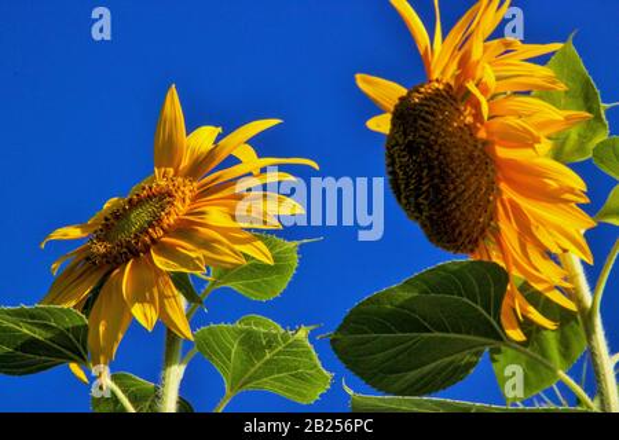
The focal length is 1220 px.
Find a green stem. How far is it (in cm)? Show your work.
Position in the image: (559, 374)
Endpoints: (509, 343), (596, 407)
Apparent size = sqrt((596 - 509)**2 + (407 - 343)**2) = 108 px
True size ~ 7.4 cm
Distance from the camera = focal length * true size / apparent size = 1220 * 7.4 / 108 = 83.6 cm
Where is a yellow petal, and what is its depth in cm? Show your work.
Position in the image: (249, 169)
Endpoints: (200, 182), (315, 162)
Apparent size = sqrt((315 - 200)**2 + (182 - 162)**2) = 117 px
True size ~ 9.8 cm
Distance from the camera = focal length * true size / apparent size = 1220 * 9.8 / 117 = 102.2 cm
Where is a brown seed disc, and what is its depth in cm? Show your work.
Position in the image: (440, 168)
Endpoints: (416, 87), (467, 252)
Apparent size = sqrt((467 - 416)**2 + (252 - 87)**2) = 173 px
True size ~ 12.6 cm
Distance from the camera = focal length * true size / apparent size = 1220 * 12.6 / 173 = 88.9 cm
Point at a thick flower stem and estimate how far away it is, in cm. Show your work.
Position in the image: (171, 373)
Endpoints: (169, 411), (174, 333)
Apparent size = sqrt((174 - 169)**2 + (411 - 333)**2) = 78 px
True size ~ 5.9 cm
Distance from the camera = focal length * true size / apparent size = 1220 * 5.9 / 78 = 92.3 cm
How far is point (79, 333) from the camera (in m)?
0.914
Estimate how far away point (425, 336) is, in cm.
85.5
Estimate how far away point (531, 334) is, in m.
0.884
